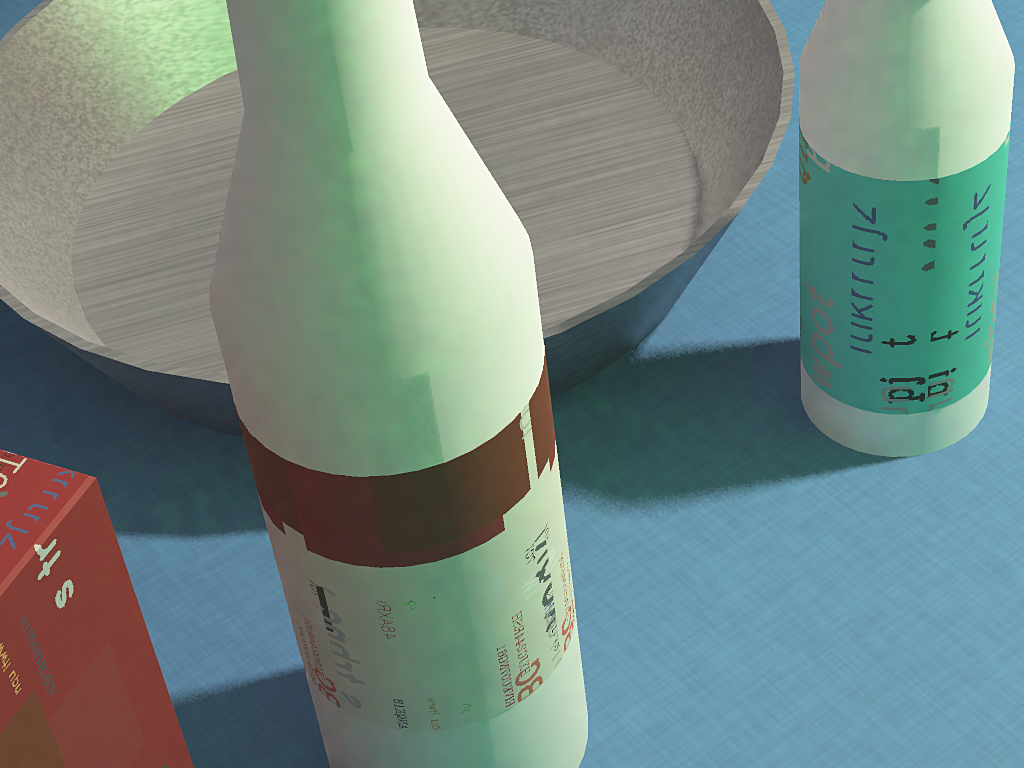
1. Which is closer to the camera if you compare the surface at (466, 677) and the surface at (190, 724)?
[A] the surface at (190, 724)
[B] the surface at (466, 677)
B
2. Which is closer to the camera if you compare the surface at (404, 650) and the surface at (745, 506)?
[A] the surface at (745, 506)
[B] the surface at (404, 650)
B
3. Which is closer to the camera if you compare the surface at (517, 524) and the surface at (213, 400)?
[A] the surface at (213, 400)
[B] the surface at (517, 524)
B
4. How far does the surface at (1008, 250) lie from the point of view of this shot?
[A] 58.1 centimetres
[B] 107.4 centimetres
A
